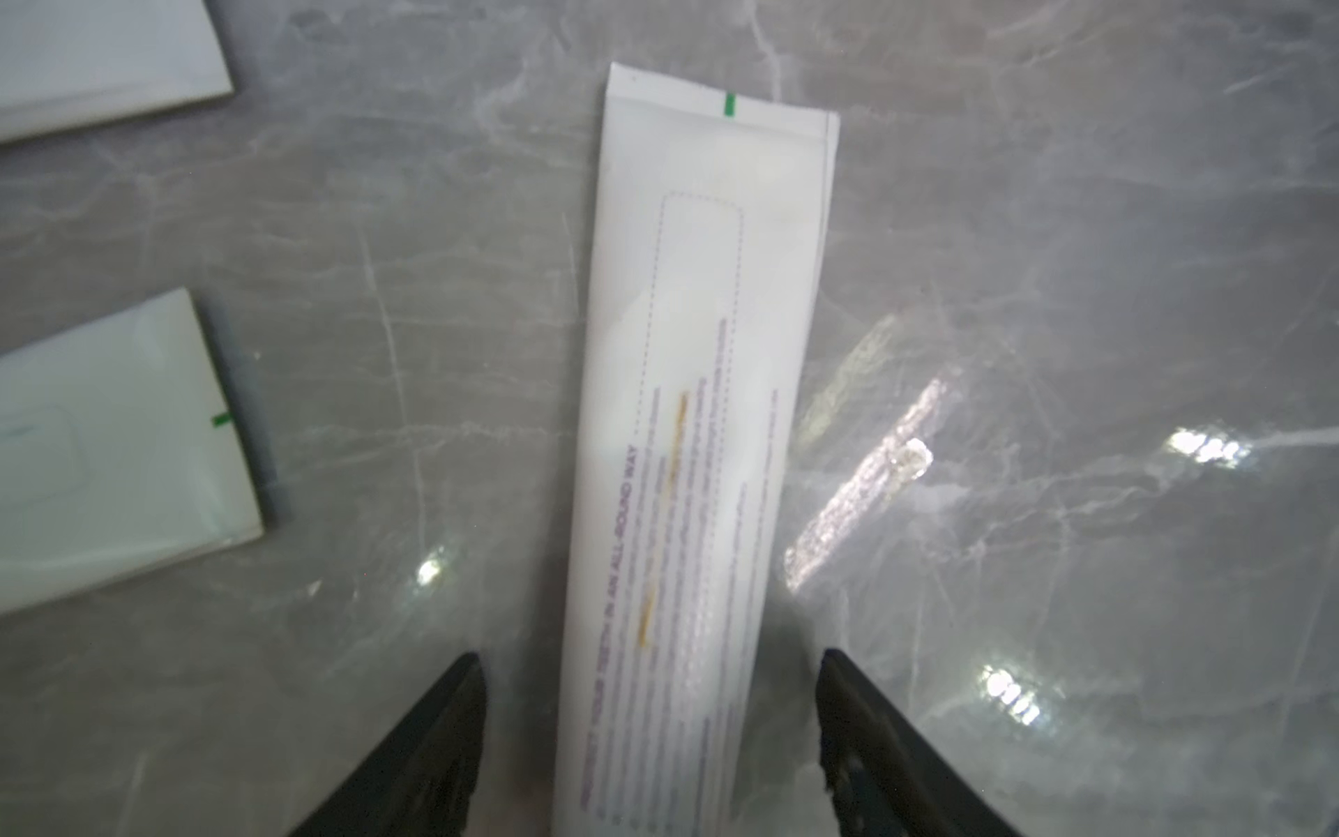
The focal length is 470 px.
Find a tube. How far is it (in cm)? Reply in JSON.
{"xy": [696, 406], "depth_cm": 9.0}
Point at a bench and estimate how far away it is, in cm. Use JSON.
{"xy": [1052, 253], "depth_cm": 10.4}
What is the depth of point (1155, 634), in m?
0.103
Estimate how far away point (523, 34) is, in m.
0.101
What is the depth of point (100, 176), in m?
0.097
